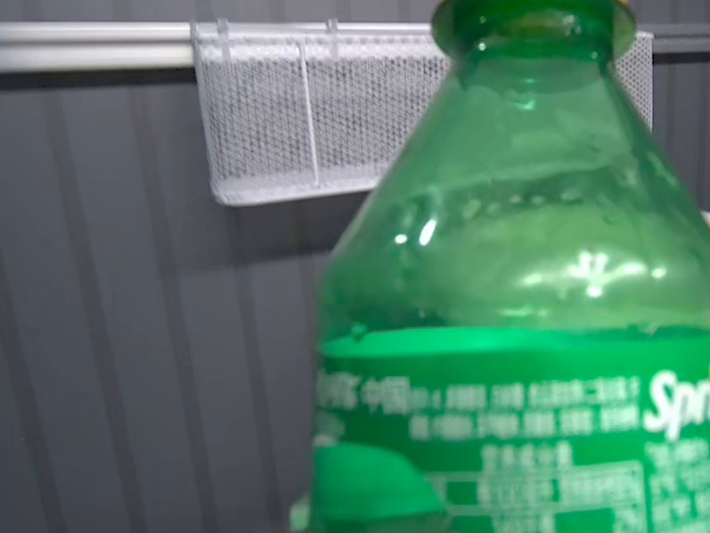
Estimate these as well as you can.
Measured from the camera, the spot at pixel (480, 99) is 8 centimeters away.
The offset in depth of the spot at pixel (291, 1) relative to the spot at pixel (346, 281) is 47 centimeters.
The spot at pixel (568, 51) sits 8 centimeters from the camera.
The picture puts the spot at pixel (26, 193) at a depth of 55 centimeters.
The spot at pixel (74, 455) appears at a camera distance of 61 centimeters.
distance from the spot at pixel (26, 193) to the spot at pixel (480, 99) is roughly 54 centimeters
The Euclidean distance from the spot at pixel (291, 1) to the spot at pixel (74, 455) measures 41 centimeters.
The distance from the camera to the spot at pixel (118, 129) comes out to 55 centimeters.
